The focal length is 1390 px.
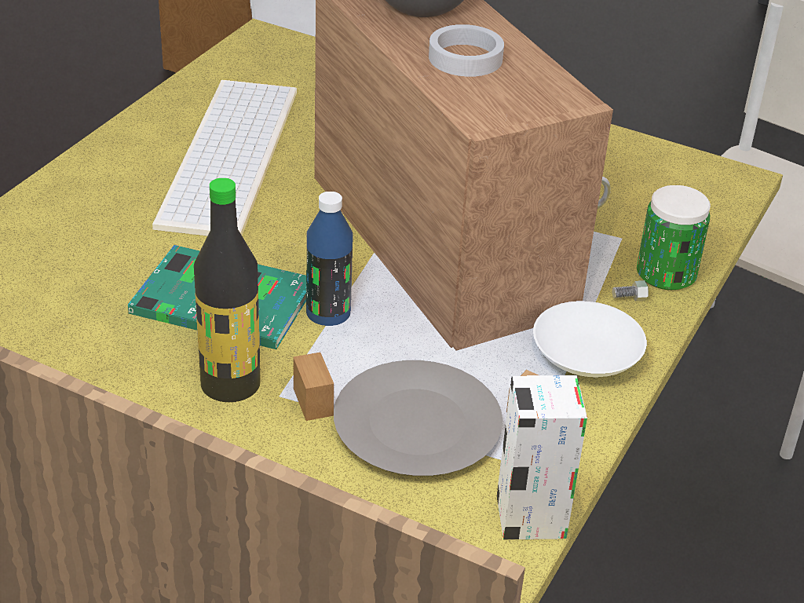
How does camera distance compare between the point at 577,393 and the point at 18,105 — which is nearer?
the point at 577,393

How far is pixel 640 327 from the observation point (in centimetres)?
184.8

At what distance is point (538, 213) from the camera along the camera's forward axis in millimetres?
1764

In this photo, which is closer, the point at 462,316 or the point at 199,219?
the point at 462,316

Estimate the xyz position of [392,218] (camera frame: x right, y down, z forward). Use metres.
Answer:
(-0.014, -0.114, 1.918)

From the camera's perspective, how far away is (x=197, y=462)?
1.50 m

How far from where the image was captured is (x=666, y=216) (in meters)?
1.90

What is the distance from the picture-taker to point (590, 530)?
2.86 meters

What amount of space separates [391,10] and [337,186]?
296 millimetres

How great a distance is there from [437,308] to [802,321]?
1.85m

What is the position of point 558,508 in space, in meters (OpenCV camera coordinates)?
(0.176, 0.232, 1.557)

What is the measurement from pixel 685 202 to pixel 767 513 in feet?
4.01

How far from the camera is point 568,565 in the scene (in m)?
2.78

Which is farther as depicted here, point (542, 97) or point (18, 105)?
point (18, 105)

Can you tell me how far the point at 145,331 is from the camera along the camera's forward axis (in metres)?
1.85

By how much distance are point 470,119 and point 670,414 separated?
1631 mm

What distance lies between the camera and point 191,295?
1886mm
